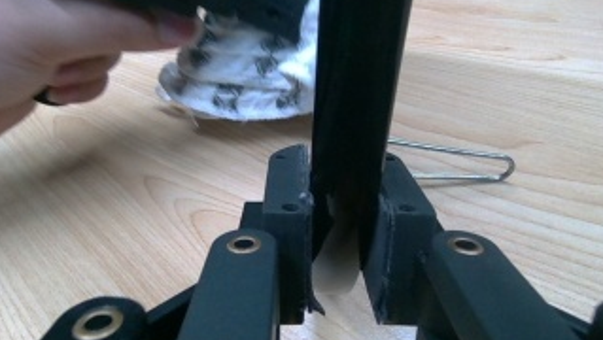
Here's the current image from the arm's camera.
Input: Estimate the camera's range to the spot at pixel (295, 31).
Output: 19.1 centimeters
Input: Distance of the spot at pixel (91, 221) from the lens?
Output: 19.9 centimeters
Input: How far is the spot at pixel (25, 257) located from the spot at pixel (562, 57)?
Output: 31.8 centimeters
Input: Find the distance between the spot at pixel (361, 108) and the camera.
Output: 7.1 centimeters
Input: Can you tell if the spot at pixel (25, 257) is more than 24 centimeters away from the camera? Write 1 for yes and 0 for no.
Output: 0
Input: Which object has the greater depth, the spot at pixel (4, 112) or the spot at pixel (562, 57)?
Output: the spot at pixel (562, 57)
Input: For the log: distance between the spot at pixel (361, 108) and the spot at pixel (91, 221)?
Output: 17.5 centimeters
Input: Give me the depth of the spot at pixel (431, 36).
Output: 30.7 centimeters
